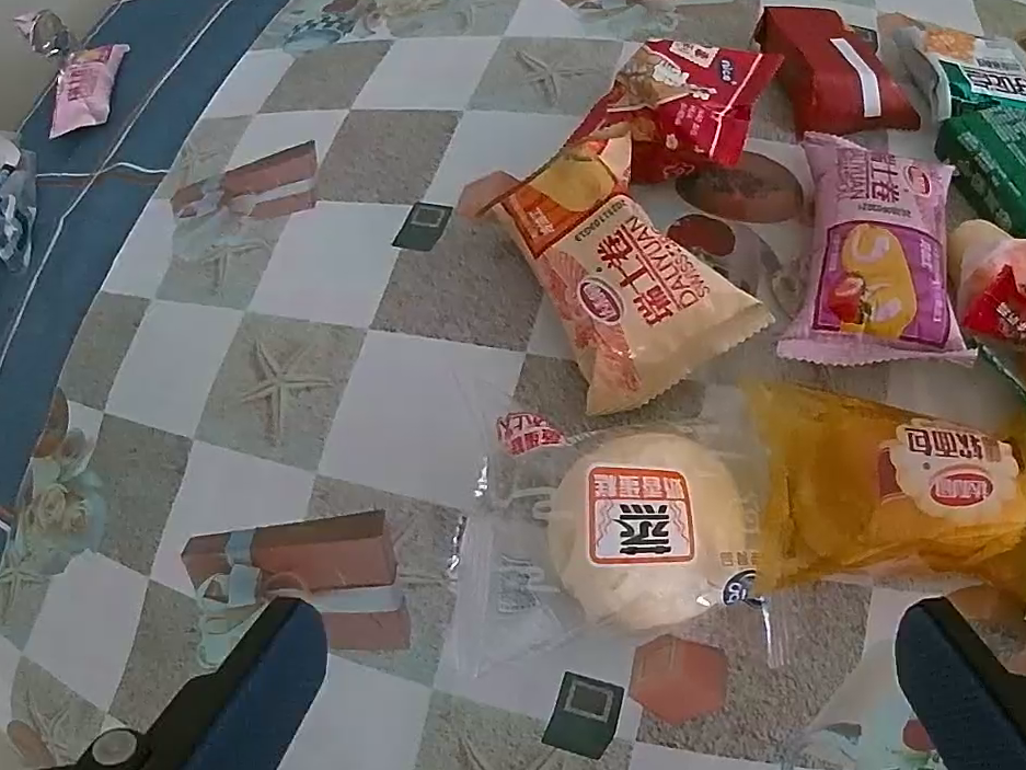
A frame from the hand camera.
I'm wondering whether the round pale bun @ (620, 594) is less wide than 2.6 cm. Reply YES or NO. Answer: NO
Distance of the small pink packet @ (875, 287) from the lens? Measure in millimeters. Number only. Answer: 206
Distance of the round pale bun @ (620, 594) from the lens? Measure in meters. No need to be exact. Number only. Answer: 0.17
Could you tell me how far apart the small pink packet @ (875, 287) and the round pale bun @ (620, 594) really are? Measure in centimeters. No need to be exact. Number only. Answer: 13
